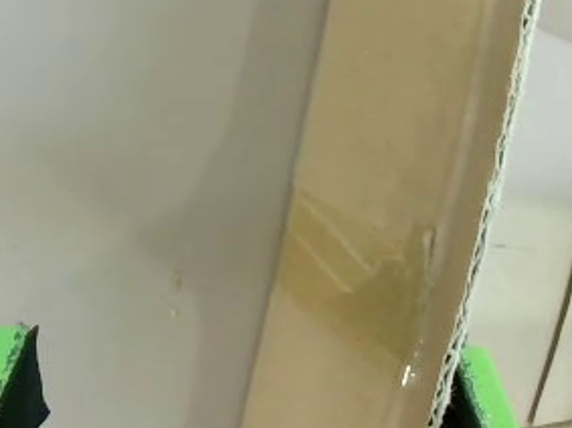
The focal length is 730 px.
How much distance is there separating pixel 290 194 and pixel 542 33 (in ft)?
0.59

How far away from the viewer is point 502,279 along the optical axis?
1.365 ft

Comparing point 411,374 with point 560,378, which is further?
point 560,378

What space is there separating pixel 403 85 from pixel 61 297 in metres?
0.16

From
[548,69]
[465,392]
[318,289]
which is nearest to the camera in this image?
[465,392]

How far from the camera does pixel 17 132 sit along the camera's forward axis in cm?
26.6

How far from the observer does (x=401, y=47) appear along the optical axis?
0.27m

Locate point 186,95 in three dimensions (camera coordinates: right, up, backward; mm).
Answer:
(-40, 49, -298)

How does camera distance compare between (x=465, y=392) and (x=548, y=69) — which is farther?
(x=548, y=69)

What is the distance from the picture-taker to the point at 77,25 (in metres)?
0.27

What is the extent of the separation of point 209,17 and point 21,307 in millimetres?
143

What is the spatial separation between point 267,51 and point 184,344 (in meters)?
0.14

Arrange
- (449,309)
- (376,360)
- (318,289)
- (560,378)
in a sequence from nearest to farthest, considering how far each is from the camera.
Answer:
(449,309) → (376,360) → (318,289) → (560,378)

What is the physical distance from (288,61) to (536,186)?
18.2 centimetres

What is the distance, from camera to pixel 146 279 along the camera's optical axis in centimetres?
30.9

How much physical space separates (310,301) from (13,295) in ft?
0.40

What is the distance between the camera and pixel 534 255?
1.401ft

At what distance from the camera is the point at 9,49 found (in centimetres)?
25.7

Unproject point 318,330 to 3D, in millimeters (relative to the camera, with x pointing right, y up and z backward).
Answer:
(14, -48, -300)

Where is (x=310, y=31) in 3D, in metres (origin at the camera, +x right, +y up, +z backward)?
(0.012, 0.081, -0.320)

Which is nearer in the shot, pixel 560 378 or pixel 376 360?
pixel 376 360

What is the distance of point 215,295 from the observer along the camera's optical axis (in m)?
0.33

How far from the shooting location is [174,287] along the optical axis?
31.6 cm
